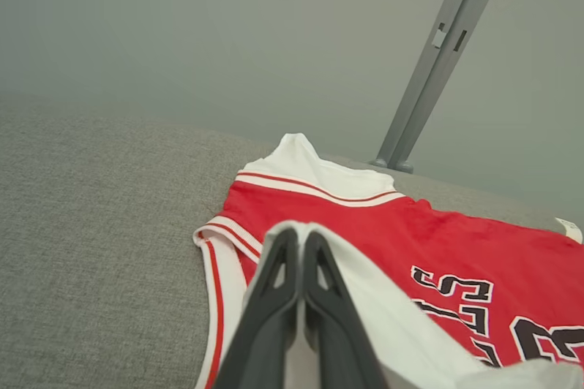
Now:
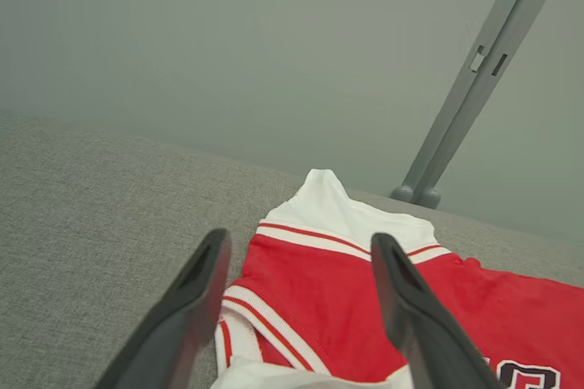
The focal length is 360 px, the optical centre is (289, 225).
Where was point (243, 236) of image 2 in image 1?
[224, 185]
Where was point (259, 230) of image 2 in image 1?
[238, 178]
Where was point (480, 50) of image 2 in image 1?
[441, 27]
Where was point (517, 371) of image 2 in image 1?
[456, 282]
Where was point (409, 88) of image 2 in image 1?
[378, 66]
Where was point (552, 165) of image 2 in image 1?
[515, 135]
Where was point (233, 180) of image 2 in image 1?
[214, 142]
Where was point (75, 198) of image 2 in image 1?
[76, 156]
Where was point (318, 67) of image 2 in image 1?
[292, 48]
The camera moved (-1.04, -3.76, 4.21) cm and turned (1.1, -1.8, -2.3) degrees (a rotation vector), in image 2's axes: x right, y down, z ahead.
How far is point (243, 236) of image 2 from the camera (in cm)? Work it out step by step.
Match in image 1: (224, 185)
Lens distortion: small
Corrected for the turn = (224, 185) rotated by (-1.1, 1.8, 2.3) degrees = (237, 190)
Disparity in y = 190 - 236 = -46 px
Pixels from centre = 190 - 225 = -35 px
Depth = (focal length · move down - pixels from centre · move ahead) / disparity = (360 · (-3.76) - (-35) · 4.21) / (-46) = (-1353.6 - (-147.35)) / (-46) = -1206.25 / (-46) = 26.2 cm
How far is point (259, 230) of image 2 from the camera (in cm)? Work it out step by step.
Match in image 1: (238, 178)
Lens distortion: small
Corrected for the turn = (238, 178) rotated by (-1.1, 1.8, 2.3) degrees = (251, 183)
Disparity in y = 183 - 230 = -47 px
Pixels from centre = 183 - 225 = -42 px
Depth = (focal length · move down - pixels from centre · move ahead) / disparity = (360 · (-3.76) - (-42) · 4.21) / (-47) = (-1353.6 - (-176.82)) / (-47) = -1176.78 / (-47) = 25.0 cm
